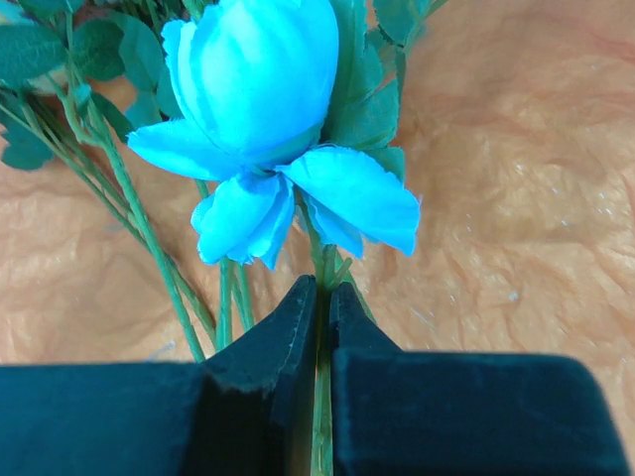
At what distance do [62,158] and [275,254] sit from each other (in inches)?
9.33

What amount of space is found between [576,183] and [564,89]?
2.05 inches

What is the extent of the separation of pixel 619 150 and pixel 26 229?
0.37 m

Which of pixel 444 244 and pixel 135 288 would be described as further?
pixel 135 288

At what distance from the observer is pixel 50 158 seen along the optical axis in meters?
0.30

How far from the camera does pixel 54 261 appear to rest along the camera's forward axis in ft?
1.00

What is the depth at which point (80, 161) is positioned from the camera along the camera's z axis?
0.29m

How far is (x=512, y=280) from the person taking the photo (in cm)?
22.1

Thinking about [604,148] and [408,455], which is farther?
[604,148]

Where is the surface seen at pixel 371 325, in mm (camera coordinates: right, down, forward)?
(13, 21, 99)

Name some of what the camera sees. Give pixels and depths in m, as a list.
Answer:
- pale-blue flower stem [326, 266]: 0.127 m

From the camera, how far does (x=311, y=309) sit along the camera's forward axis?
0.11 meters

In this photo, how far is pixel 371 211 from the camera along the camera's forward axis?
0.10 metres

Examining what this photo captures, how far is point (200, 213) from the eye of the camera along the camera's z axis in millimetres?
116

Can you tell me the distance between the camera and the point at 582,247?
0.20m

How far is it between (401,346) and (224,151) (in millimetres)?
176

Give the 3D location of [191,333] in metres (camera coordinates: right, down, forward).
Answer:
(-0.078, 0.060, 0.273)

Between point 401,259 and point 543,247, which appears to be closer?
point 543,247
